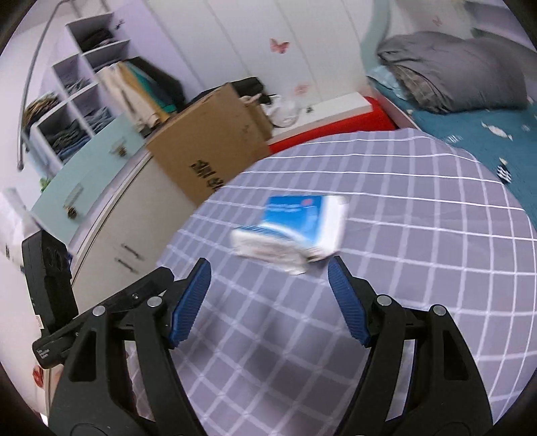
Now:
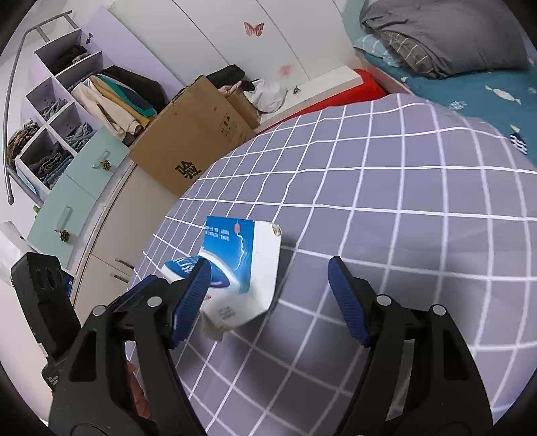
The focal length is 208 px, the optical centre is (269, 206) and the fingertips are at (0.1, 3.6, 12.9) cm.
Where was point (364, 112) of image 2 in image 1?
[375, 138]
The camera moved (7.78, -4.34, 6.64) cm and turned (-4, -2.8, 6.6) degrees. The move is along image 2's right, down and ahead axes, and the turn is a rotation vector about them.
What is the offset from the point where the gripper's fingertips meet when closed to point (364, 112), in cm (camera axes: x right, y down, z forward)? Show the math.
Match in image 1: (375, 138)
Lens distortion: too large to triangulate
Depth ≈ 18.6 cm
Right of the camera ≈ 10.1 cm
Down from the camera ≈ -10.0 cm
From the fingertips = (right, down, depth) - fingertips = (10.1, -10.0, 18.6) - (0.1, 3.6, 12.9) = (10.0, -13.6, 5.7) cm
Is that point where the fingertips would close? no
